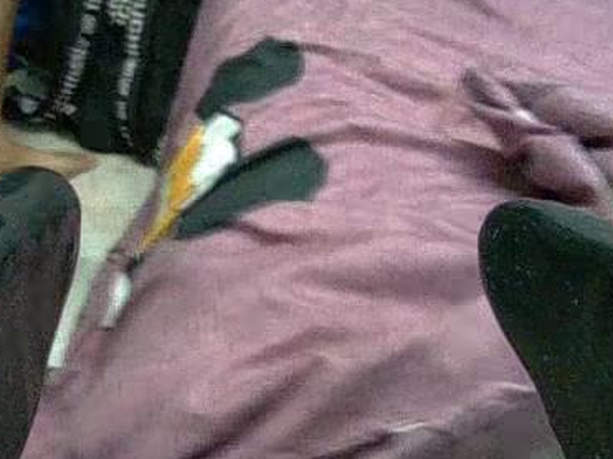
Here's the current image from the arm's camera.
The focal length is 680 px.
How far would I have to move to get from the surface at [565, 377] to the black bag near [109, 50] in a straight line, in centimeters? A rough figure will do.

105

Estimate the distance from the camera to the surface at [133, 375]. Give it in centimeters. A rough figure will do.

28

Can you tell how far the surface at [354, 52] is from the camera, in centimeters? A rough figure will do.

50

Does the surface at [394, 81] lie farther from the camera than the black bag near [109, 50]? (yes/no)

No

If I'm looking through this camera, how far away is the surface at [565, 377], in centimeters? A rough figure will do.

9

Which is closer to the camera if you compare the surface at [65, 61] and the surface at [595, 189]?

surface at [595, 189]

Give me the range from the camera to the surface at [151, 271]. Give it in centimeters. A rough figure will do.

36

